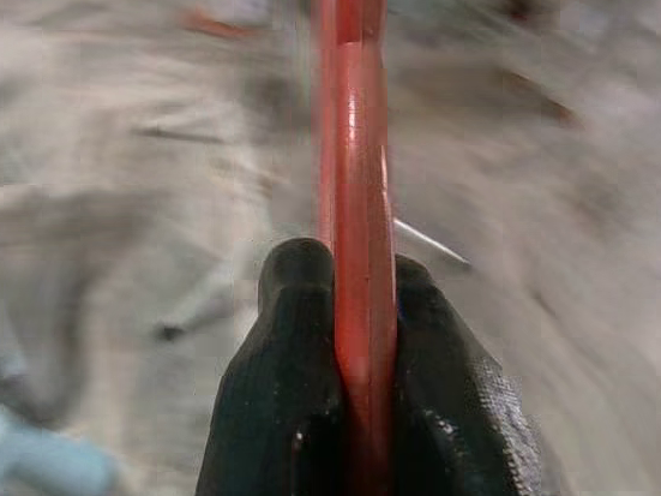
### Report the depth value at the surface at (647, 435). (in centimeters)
85.3 centimeters

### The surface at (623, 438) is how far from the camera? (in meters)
0.845 meters

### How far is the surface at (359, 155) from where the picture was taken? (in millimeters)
74 millimeters

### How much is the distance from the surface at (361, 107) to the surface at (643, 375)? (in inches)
40.7 inches

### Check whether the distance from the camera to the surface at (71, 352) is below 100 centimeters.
yes

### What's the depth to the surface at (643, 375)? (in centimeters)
90.6 centimeters

